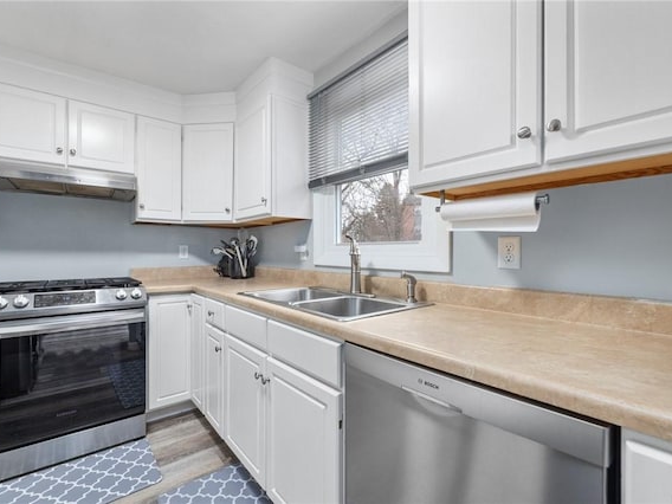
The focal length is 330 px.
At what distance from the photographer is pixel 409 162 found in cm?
120

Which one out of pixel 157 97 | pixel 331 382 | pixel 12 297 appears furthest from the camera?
pixel 157 97

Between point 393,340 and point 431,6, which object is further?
point 431,6

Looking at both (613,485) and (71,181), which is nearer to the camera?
(613,485)

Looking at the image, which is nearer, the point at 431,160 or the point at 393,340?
the point at 393,340

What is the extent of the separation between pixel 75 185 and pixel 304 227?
1432mm

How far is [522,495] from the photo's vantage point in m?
0.66

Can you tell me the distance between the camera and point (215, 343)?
6.10ft

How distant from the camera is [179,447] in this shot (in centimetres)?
188

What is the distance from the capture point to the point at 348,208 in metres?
2.12

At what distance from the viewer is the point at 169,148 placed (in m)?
2.44

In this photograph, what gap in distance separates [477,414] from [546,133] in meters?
0.72

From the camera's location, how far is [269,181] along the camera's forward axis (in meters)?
2.10

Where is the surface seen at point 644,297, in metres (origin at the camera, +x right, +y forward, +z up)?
(0.88, 0.99, -0.13)

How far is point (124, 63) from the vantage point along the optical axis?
206 cm

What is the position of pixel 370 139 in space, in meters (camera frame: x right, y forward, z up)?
(0.19, 1.84, 0.62)

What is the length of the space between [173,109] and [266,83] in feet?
2.83

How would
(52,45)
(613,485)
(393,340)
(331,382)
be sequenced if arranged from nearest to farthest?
(613,485), (393,340), (331,382), (52,45)

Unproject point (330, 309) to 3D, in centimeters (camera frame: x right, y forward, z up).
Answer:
(-3, 172, -30)

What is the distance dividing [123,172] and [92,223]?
477 mm

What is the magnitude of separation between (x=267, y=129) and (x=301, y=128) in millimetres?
232

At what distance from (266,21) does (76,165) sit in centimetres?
150

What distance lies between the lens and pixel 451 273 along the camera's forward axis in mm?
1465
